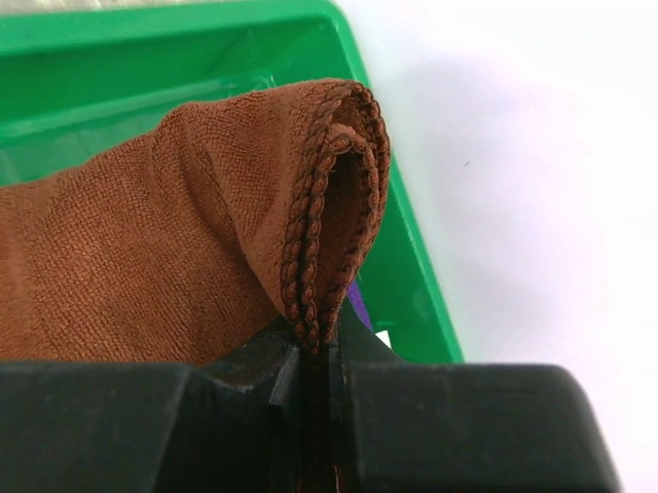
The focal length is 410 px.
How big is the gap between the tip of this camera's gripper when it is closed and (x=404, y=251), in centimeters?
10.2

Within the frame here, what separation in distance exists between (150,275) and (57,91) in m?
0.090

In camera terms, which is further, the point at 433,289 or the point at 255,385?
the point at 433,289

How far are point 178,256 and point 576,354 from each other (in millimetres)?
199

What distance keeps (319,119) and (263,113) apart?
2.3 cm

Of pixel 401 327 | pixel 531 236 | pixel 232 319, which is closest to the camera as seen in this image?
pixel 232 319

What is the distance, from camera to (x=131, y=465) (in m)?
0.030

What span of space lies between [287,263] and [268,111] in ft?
0.143

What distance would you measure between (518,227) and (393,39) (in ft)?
0.379

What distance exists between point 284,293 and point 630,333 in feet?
0.575

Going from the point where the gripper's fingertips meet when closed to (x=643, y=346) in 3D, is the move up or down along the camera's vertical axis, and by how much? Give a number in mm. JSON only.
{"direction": "down", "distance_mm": 29}

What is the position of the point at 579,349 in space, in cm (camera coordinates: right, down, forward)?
(12.4, 5.4, 20.5)

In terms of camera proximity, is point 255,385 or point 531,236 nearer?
point 255,385

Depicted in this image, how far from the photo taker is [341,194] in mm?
104

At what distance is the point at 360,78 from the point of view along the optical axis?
214 millimetres

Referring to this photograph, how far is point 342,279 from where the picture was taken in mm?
101

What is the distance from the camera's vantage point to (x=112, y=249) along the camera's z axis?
0.127 metres

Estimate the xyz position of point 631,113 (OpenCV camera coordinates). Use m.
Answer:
(0.112, -0.050, 0.152)

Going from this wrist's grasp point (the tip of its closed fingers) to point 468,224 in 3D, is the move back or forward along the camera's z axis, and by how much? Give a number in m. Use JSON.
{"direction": "forward", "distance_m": 0.071}

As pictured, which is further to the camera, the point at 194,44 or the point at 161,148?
the point at 194,44

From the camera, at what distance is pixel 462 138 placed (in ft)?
0.666

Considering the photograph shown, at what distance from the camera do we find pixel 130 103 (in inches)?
7.57

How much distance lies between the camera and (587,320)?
7.72 inches

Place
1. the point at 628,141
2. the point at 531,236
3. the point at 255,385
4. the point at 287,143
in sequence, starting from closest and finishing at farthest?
1. the point at 255,385
2. the point at 287,143
3. the point at 628,141
4. the point at 531,236

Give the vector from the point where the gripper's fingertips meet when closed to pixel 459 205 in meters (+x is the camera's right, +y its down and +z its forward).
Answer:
(0.072, -0.039, 0.070)

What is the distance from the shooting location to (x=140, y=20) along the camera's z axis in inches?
5.60

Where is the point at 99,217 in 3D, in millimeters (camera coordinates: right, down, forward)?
(-76, -9, 128)
